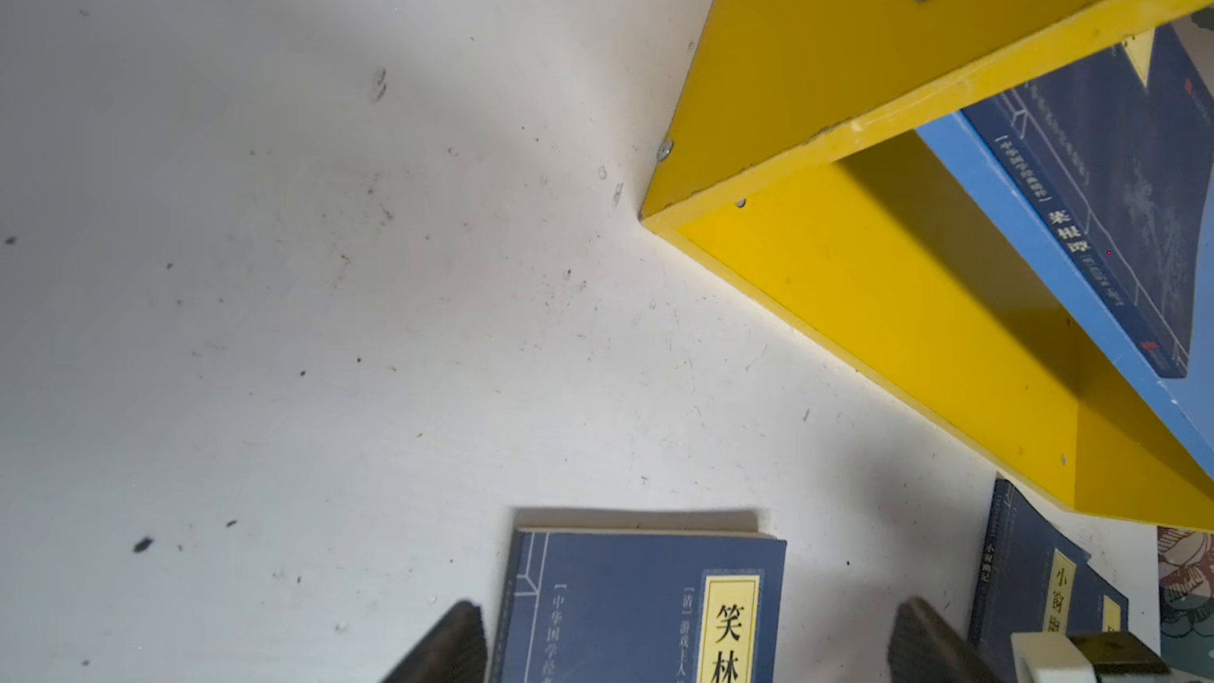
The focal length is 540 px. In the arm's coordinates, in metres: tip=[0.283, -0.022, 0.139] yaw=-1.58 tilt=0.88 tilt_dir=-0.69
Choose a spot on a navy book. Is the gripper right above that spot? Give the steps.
Navy book: at (633, 656)
Going straight down, the gripper lands at: (463, 524)
Error right in the picture: about 0.066 m
Error up in the picture: about -0.053 m
Picture right, in the arm's axes = (cos(yaw), sin(yaw)) = (cos(-1.58), sin(-1.58)) = (-0.009, -1.000)
Picture up, in the arm's axes = (-sin(yaw), cos(yaw)) = (1.000, -0.009)
Move = error right * picture right + error up * picture up = 0.066 * (-0.009, -1.000) + (-0.053) * (1.000, -0.009) = (-0.054, -0.066) m
Goal = tip + move = (0.283, -0.022) + (-0.054, -0.066) = (0.229, -0.088) m
Distance to move = sqrt((-0.054)^2 + (-0.066)^2) = 0.085 m
Lined up (within 0.02 m)? 0.085 >= 0.02, so no
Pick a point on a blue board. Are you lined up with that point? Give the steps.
Blue board: at (1213, 406)
Going straight down, the gripper lands at: (463, 524)
Error right in the picture: about 0.359 m
Error up in the picture: about 0.039 m
Picture right, in the arm's axes = (cos(yaw), sin(yaw)) = (cos(-1.58), sin(-1.58)) = (-0.009, -1.000)
Picture up, in the arm's axes = (-sin(yaw), cos(yaw)) = (1.000, -0.009)
Move = error right * picture right + error up * picture up = 0.359 * (-0.009, -1.000) + 0.039 * (1.000, -0.009) = (0.036, -0.359) m
Goal = tip + move = (0.283, -0.022) + (0.036, -0.359) = (0.319, -0.381) m
Distance to move = sqrt(0.036^2 + (-0.359)^2) = 0.361 m
Lined up (within 0.02 m)? 0.361 >= 0.02, so no
